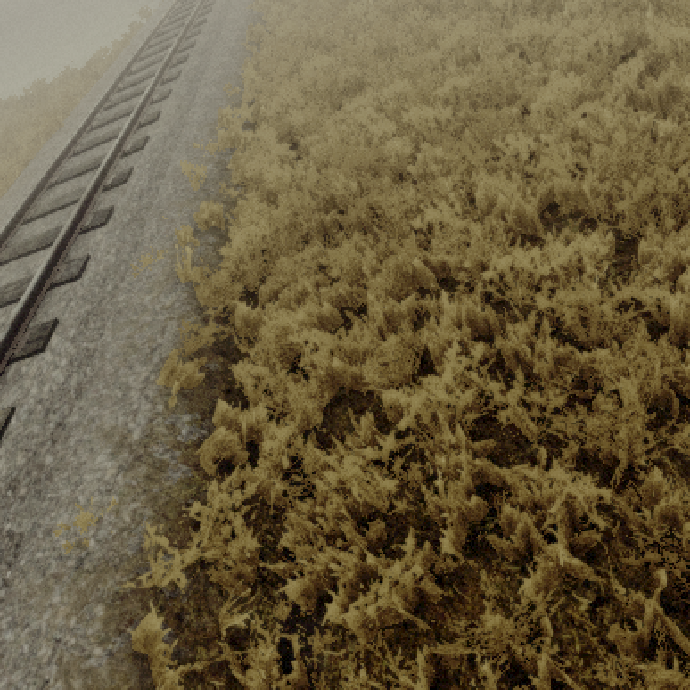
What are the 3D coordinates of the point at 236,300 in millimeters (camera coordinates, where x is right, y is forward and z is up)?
(-1105, 5648, 476)

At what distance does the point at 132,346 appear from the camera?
5.58 metres

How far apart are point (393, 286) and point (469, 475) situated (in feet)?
6.93

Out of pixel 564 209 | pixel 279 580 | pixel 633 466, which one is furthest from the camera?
pixel 564 209

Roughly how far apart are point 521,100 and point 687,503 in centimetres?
494

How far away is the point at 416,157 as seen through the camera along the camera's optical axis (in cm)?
716

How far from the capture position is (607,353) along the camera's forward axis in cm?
404

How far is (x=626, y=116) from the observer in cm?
599

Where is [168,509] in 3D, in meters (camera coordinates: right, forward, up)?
(-1.32, 4.35, -1.17)

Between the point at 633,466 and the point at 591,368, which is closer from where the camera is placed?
the point at 633,466

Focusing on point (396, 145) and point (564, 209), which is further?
point (396, 145)

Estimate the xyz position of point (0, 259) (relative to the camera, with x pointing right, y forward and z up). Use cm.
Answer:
(-508, 790, 127)

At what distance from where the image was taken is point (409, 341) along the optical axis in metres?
4.77

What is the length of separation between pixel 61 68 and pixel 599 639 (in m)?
31.5

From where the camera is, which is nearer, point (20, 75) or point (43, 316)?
point (43, 316)

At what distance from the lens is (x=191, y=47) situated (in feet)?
44.4

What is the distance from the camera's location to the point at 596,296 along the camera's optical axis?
3.87 meters

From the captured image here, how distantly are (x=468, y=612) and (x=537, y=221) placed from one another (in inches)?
128

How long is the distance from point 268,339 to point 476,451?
1.99 m

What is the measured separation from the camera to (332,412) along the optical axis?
488 cm

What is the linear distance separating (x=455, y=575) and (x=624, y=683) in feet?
3.05

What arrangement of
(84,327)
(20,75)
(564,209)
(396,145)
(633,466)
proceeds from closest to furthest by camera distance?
1. (633,466)
2. (564,209)
3. (84,327)
4. (396,145)
5. (20,75)
